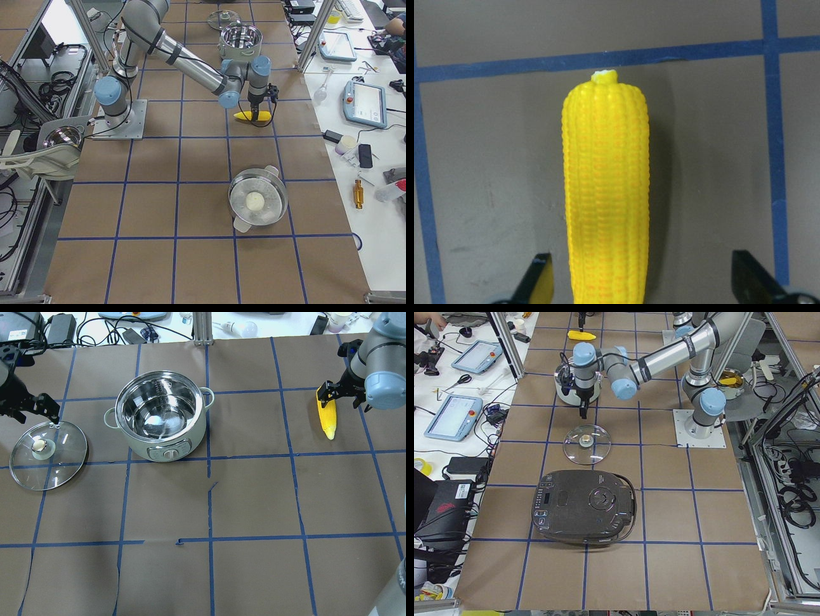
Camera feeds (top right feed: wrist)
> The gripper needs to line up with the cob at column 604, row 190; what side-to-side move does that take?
Left: 2 cm
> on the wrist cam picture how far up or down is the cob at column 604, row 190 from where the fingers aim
Up: 4 cm
